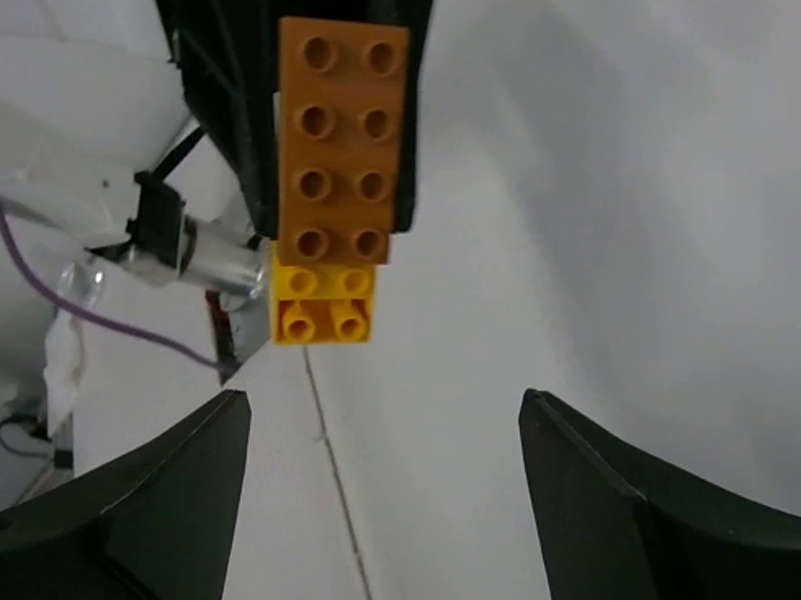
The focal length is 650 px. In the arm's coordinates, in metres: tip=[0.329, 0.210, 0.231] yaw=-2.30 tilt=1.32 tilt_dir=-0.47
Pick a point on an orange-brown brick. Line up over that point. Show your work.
Orange-brown brick: at (342, 69)
Spot straight below the gripper: (733, 478)
Gap right in the image ~ 0.004 m
Gap up in the image ~ 0.083 m
Image right, in the arm's axes = (cos(yaw), sin(yaw)) = (cos(-2.30), sin(-2.30)) = (-0.666, -0.746)
Image up, in the arm's axes = (-sin(yaw), cos(yaw)) = (0.746, -0.666)
Move = gap right * image right + gap up * image up = 0.004 * (-0.666, -0.746) + 0.083 * (0.746, -0.666) = (0.059, -0.058) m
Target = tip + move = (0.329, 0.210) + (0.059, -0.058) = (0.388, 0.152) m
Length of the move = sqrt(0.059**2 + (-0.058)**2) = 0.083 m
Lined up before the move (within 0.02 m)? 0.083 >= 0.02, so no
